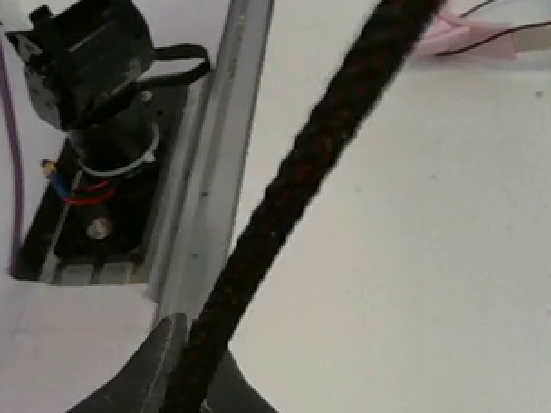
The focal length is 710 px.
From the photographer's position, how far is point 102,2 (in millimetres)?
444

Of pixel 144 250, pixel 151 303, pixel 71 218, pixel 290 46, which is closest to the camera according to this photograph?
pixel 151 303

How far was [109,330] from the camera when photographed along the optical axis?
0.447m

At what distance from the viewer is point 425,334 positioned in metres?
0.400

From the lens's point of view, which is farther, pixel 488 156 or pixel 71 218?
pixel 71 218

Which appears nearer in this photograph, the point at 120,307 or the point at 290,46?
the point at 120,307

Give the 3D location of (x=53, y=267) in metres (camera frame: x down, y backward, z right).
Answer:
(0.044, -0.498, -0.160)

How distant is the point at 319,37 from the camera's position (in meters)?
0.625

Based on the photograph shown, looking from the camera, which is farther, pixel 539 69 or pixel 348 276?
pixel 539 69

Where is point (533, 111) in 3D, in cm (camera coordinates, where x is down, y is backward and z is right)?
(-6.4, -50.5, 17.6)

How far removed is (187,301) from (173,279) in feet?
0.077

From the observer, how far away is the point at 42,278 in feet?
1.620

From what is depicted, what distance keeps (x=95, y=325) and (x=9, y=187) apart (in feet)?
0.607

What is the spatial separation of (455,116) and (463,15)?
0.123 m

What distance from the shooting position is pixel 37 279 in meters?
0.494

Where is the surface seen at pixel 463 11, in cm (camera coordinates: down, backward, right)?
(-15.7, -60.0, 15.1)

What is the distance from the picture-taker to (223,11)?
2.248 feet

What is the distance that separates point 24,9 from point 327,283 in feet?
0.796

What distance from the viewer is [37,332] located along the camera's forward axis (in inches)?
18.06

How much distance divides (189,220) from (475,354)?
0.721 ft

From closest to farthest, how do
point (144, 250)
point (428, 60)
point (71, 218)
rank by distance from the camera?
point (144, 250)
point (71, 218)
point (428, 60)

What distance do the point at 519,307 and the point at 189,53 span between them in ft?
1.037

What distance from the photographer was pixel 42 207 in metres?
0.543
